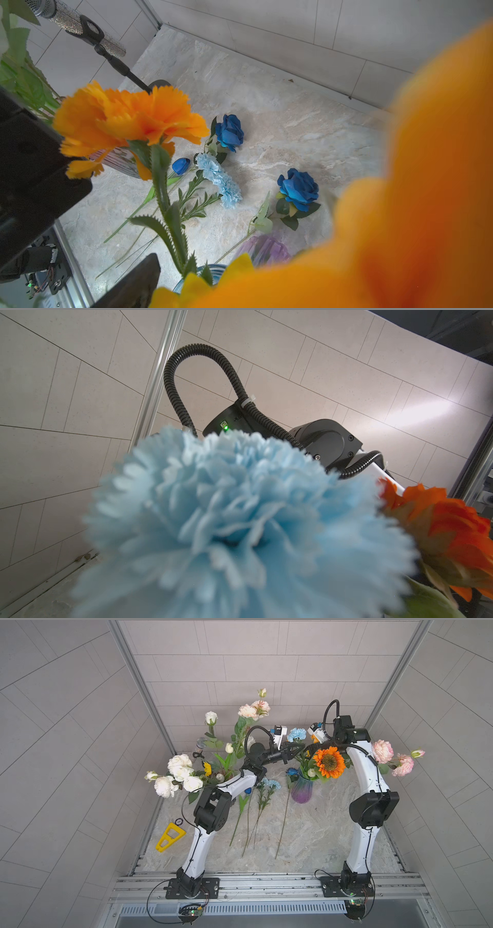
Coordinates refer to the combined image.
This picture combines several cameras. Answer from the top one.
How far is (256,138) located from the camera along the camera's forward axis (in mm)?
411

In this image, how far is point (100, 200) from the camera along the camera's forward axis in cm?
52.0

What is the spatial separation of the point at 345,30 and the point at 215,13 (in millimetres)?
317

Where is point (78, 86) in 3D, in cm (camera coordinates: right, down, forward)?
(-57.5, -24.6, 61.1)

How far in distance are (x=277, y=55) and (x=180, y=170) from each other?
13.55 inches

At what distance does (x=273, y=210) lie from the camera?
352 millimetres

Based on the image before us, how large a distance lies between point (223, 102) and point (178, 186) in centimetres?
24.1

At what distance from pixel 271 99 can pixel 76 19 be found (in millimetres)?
424

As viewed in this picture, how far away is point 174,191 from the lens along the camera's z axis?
44.3 cm

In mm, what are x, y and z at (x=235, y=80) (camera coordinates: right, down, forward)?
(-14, -210, 481)

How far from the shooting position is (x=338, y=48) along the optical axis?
0.294m

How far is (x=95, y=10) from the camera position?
547 millimetres

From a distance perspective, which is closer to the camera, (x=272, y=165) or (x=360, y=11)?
(x=360, y=11)

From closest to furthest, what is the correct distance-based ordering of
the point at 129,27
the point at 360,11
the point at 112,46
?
the point at 360,11, the point at 112,46, the point at 129,27

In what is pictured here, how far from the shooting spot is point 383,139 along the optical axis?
325mm

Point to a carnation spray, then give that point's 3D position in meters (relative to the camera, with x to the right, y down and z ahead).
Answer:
[219,178], at (-0.045, 0.036, 0.363)

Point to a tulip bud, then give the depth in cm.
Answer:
[181,166], 42.9 cm

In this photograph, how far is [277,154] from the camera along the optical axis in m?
0.383
